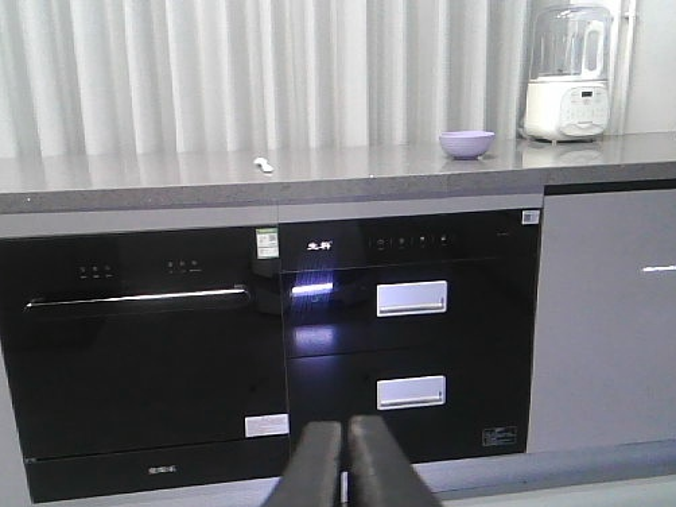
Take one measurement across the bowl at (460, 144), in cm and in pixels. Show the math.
Physical span ≈ 11.5 cm
Edge pixels: (441, 144), (490, 144)
Span in pixels = 490 − 441 = 49 px
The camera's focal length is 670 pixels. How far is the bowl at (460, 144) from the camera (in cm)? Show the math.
Depth = focal length × physical span ÷ span in pixels = 670 × 11.5 ÷ 49 = 157.2 cm
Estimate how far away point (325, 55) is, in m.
1.906
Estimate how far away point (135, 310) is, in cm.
139.6
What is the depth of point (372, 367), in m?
1.535
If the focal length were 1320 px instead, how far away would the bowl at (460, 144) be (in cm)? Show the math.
Depth = focal length × physical span ÷ span in pixels = 1320 × 11.5 ÷ 49 = 309.8 cm
